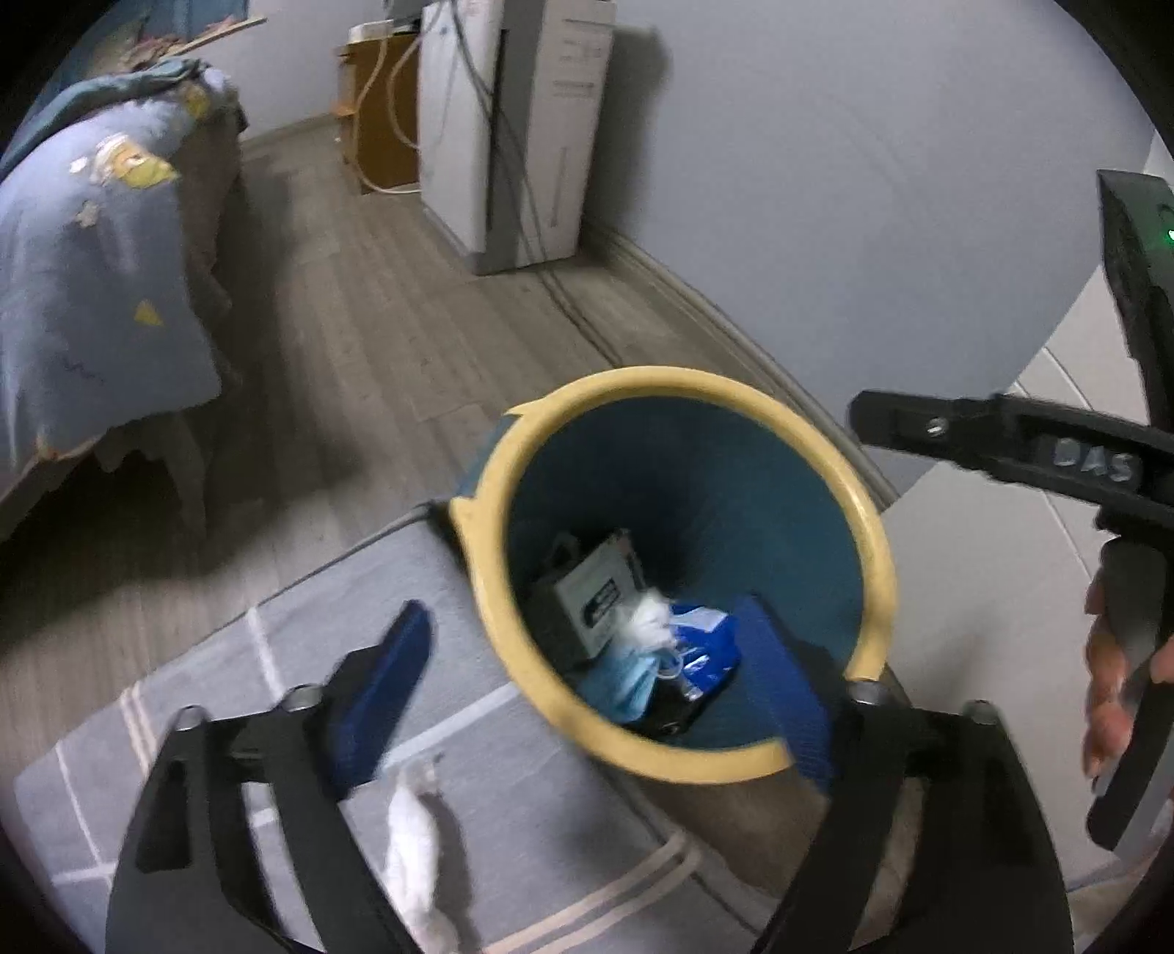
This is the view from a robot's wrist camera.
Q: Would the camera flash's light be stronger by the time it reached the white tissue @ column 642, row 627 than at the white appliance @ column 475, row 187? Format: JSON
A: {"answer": "yes"}
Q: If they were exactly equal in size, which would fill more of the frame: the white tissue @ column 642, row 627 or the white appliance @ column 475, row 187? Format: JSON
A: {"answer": "the white tissue"}
